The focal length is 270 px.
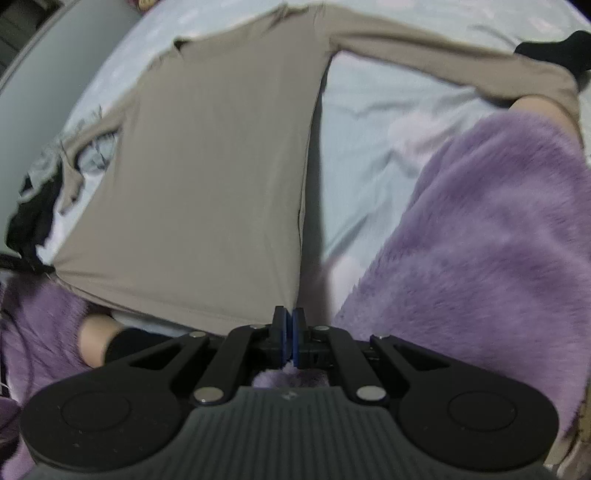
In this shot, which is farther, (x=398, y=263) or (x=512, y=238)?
(x=398, y=263)

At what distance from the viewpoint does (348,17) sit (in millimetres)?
307

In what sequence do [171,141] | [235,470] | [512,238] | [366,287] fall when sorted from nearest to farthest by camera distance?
[235,470] → [512,238] → [366,287] → [171,141]

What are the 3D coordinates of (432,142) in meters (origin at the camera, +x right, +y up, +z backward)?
(0.137, 0.105, -0.235)

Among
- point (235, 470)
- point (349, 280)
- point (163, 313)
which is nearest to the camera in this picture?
point (235, 470)

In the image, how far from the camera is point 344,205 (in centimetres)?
25.1

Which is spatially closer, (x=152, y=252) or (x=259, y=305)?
(x=259, y=305)

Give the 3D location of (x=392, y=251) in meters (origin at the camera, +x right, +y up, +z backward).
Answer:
(0.064, -0.002, -0.173)

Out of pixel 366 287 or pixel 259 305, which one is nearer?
pixel 366 287

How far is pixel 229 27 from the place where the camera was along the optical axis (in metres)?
0.395

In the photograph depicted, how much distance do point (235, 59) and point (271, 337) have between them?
429 mm

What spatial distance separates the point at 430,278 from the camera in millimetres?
131

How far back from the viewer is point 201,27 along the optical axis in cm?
43.9

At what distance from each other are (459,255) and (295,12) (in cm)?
47.6

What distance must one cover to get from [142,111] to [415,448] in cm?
55.4

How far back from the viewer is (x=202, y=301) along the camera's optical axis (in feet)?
0.865

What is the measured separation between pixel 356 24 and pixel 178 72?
0.322 meters

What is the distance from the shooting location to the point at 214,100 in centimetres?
33.9

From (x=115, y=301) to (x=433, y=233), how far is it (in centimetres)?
36.1

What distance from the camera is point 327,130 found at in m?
0.276

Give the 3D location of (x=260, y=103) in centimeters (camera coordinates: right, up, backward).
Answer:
(-4.5, 18.1, -30.9)

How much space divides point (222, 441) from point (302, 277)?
8.20 inches

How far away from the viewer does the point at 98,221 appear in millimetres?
362
